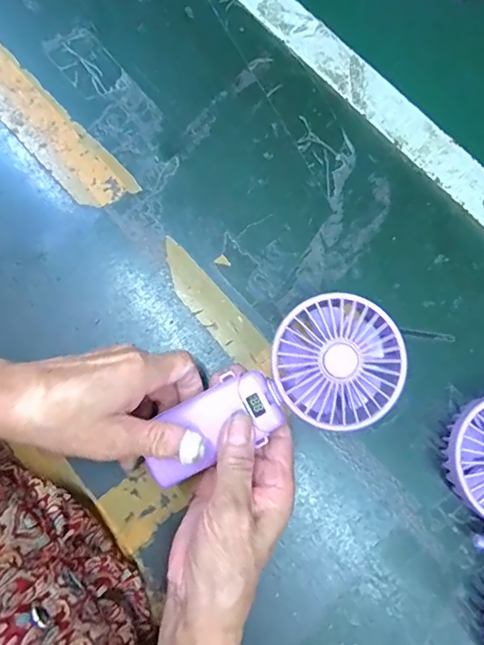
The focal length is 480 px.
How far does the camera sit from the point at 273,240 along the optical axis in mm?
396

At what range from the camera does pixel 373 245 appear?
0.393 metres

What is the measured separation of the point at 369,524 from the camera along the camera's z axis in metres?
0.358

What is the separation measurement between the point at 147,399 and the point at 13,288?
0.155m

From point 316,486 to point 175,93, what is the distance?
35.6cm

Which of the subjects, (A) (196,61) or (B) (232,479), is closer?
(B) (232,479)

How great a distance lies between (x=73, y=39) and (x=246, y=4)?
0.167 metres

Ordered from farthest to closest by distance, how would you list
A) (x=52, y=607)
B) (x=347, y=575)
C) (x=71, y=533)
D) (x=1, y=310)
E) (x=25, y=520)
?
(x=1, y=310) → (x=347, y=575) → (x=71, y=533) → (x=25, y=520) → (x=52, y=607)

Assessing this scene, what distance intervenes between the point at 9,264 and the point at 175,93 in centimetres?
20.9

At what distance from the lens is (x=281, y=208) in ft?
1.316

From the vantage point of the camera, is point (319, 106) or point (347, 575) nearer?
point (347, 575)

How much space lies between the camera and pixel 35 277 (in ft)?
1.303

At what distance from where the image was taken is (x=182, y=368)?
0.320m

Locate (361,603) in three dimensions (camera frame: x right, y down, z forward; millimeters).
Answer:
(84, 194, 350)

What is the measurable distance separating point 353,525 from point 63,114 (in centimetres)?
41.8

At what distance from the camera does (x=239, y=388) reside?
12.42 inches

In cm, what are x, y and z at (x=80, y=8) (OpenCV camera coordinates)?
(-15.6, -30.4, 44.2)

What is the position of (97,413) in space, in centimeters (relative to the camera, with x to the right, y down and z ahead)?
(-8.2, 5.1, 28.3)

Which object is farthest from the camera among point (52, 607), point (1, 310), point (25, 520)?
point (1, 310)

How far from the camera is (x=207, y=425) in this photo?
1.033 ft

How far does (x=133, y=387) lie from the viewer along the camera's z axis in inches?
11.44

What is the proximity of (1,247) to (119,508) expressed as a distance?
0.230m

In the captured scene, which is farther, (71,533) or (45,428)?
(71,533)
